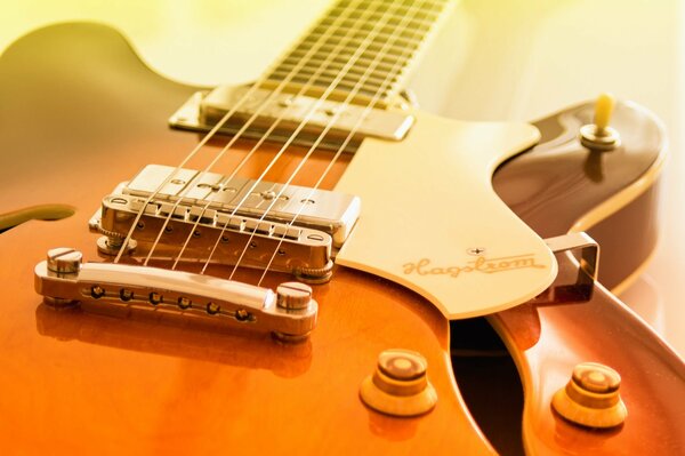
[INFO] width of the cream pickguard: 9 centimetres
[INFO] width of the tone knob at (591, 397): 2 centimetres
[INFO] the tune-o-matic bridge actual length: 9 centimetres
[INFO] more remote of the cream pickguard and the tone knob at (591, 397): the cream pickguard
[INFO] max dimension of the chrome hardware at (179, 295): 10 centimetres
